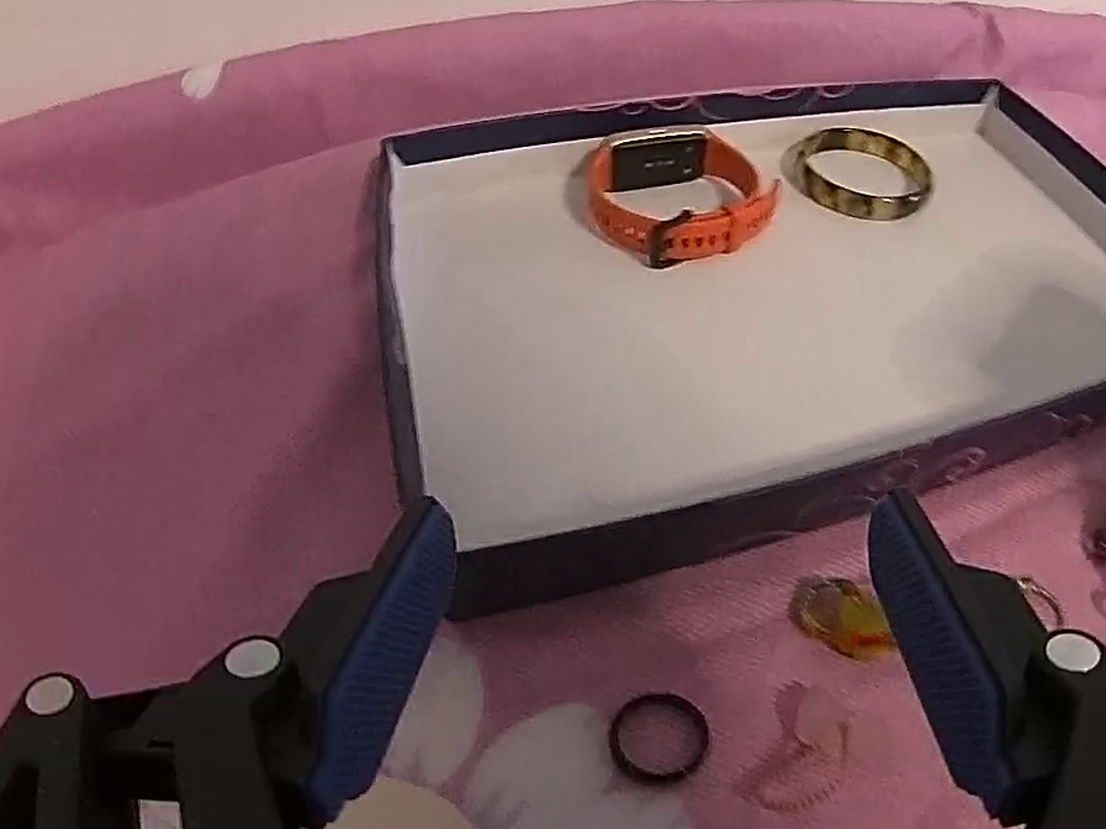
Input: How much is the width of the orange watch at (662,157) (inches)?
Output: About 2.8in.
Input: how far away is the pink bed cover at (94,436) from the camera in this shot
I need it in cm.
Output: About 19.4cm.
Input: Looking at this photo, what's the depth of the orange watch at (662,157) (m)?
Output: About 0.298m.
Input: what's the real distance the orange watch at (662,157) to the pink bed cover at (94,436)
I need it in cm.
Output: About 23.5cm.
